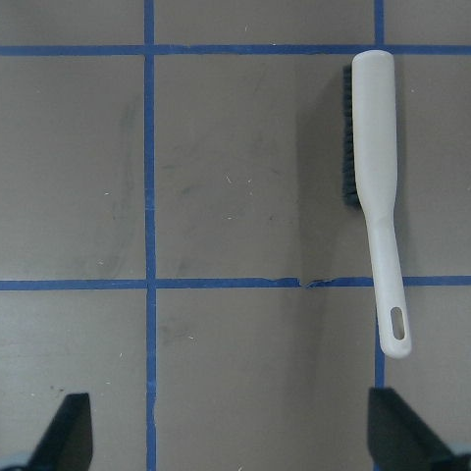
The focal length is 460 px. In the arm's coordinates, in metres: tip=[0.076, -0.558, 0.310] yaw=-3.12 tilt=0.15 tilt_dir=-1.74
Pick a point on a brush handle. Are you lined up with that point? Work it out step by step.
Brush handle: pixel (372, 66)
Spot straight below the gripper: (199, 305)
Error right in the picture ≈ 0.159 m
Error up in the picture ≈ 0.218 m
Picture right, in the arm's axes = (cos(yaw), sin(yaw)) = (cos(-3.12), sin(-3.12)) = (-1.000, -0.022)
Picture up, in the arm's axes = (-sin(yaw), cos(yaw)) = (0.022, -1.000)
Move = error right × picture right + error up × picture up = 0.159 × (-1.000, -0.022) + 0.218 × (0.022, -1.000) = (-0.154, -0.221) m
New position = tip + move = (0.076, -0.558) + (-0.154, -0.221) = (-0.078, -0.779) m
Distance to move = √((-0.154)² + (-0.221)²) = 0.269 m
Lined up (within 0.02 m)? 0.269 ≥ 0.02, so no
